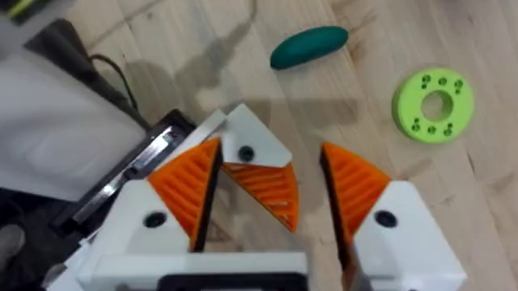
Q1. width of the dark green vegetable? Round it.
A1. 3 cm

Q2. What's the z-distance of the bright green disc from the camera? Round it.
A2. 36 cm

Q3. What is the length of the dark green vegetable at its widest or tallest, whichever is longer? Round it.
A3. 9 cm

